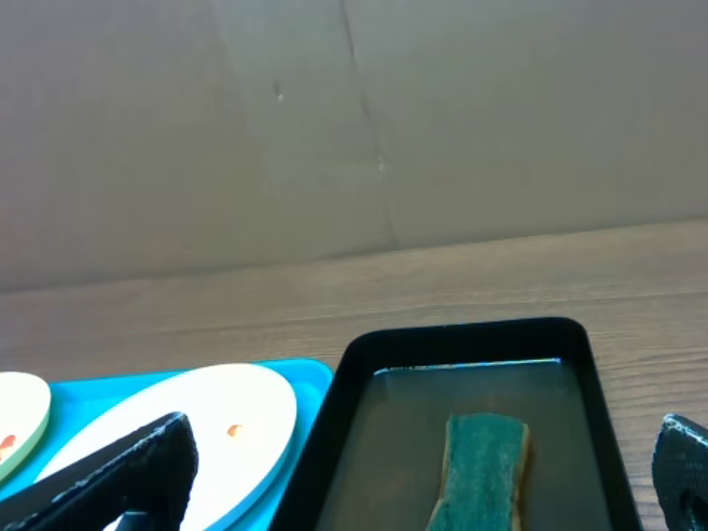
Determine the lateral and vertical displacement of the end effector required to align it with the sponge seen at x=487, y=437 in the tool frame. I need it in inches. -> right 1.5, down 5.8
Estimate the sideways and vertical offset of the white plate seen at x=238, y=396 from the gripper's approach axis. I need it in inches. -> left 6.2, down 7.8
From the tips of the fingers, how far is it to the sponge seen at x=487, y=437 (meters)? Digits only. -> 0.214
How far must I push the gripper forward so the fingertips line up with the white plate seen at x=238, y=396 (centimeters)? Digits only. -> 24.6
